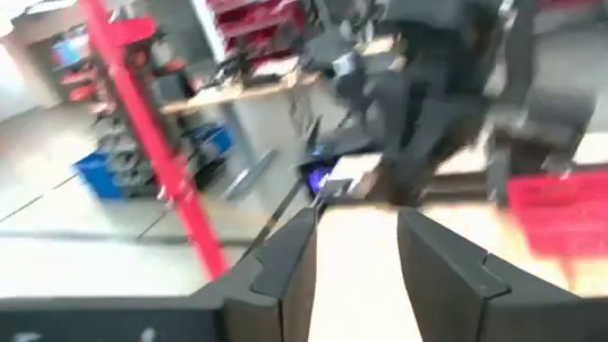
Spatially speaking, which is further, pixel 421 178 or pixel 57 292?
pixel 57 292

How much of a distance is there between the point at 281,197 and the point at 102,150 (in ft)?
5.989

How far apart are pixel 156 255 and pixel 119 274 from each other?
0.256m

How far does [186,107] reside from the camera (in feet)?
8.334

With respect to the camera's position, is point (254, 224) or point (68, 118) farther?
point (68, 118)

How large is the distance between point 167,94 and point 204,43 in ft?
9.687

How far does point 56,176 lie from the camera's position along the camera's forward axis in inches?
181.38

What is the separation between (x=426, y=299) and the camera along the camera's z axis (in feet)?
0.275

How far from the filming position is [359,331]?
471mm

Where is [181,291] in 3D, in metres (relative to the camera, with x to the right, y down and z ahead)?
(-0.699, 0.692, 2.163)

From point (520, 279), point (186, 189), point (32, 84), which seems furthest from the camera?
point (32, 84)

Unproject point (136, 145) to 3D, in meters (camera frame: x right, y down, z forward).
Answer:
(-1.399, -0.216, 3.151)

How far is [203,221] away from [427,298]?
0.922 feet

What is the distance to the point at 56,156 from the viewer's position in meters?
5.006

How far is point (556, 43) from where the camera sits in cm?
333.3

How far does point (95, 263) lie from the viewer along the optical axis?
9.085 ft

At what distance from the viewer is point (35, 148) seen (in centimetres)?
531.6

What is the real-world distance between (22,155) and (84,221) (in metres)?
2.670

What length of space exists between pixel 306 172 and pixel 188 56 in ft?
14.737

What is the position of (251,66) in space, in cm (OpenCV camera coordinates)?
(-35.4, -72.0, 252.7)

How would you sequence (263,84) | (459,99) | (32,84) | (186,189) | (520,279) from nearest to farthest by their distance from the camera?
(520,279) → (459,99) → (186,189) → (263,84) → (32,84)

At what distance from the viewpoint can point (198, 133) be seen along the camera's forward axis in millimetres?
3513

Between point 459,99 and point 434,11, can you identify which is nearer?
point 434,11
